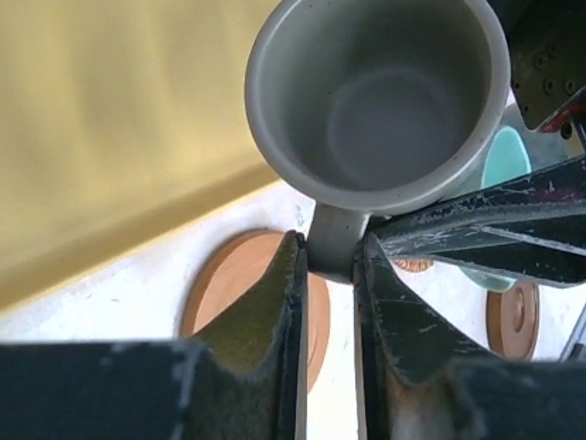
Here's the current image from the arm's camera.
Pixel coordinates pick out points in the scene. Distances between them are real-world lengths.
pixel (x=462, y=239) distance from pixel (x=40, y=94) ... 13.9 centimeters
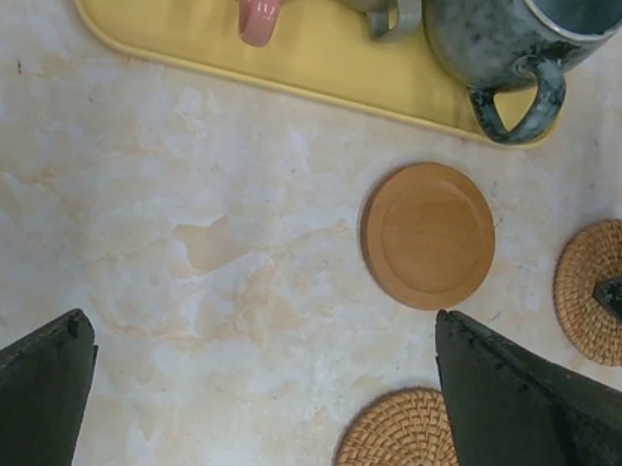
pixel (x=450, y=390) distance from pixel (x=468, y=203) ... 25.0 centimeters
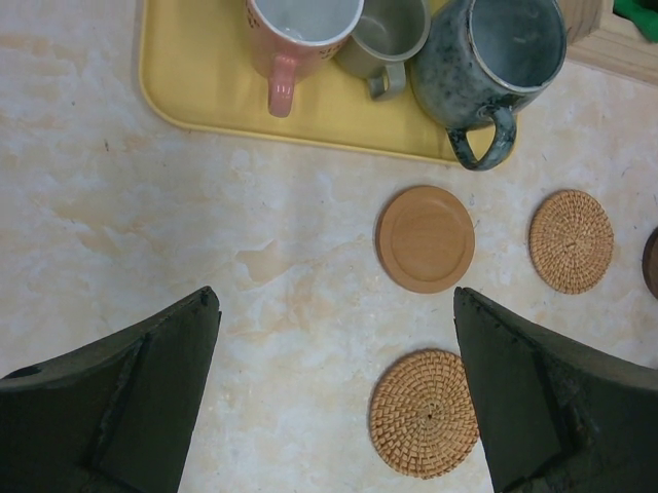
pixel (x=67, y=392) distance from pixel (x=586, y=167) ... 44.8 centimeters
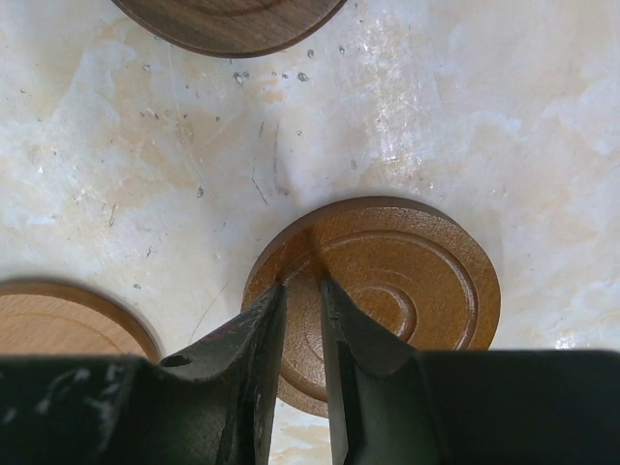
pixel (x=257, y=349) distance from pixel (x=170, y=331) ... 9.2 centimeters
